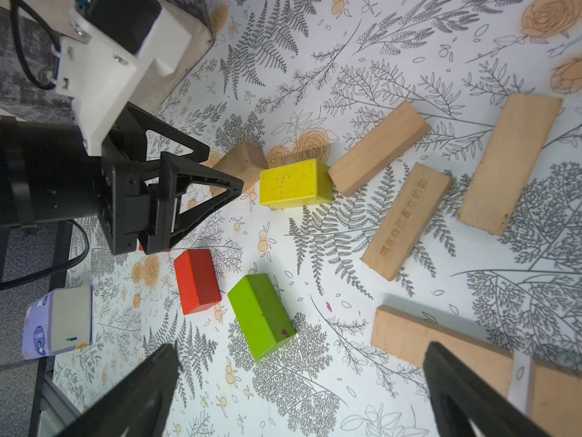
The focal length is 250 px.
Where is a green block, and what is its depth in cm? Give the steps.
Pixel: (261, 316)
Endpoints: (239, 324), (281, 303)
Span in pixels = sqrt((281 - 239)**2 + (324 - 303)**2) = 47 px
Physical span ~ 4.0 cm
Depth = focal length * physical span / span in pixels = 250 * 4.0 / 47 = 21.3 cm
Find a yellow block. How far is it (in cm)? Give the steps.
Pixel: (294, 185)
Endpoints: (259, 187), (331, 180)
Span in pixels = sqrt((331 - 259)**2 + (187 - 180)**2) = 72 px
Physical span ~ 6.4 cm
Depth = focal length * physical span / span in pixels = 250 * 6.4 / 72 = 22.2 cm
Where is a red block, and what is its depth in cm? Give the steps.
Pixel: (196, 278)
Endpoints: (178, 284), (215, 275)
Span in pixels = sqrt((215 - 178)**2 + (284 - 275)**2) = 38 px
Physical span ~ 4.0 cm
Depth = focal length * physical span / span in pixels = 250 * 4.0 / 38 = 26.3 cm
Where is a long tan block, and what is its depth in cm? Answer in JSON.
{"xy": [524, 125], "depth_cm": 14.5}
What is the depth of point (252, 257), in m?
0.268
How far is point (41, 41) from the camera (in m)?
0.272
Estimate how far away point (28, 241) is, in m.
0.543
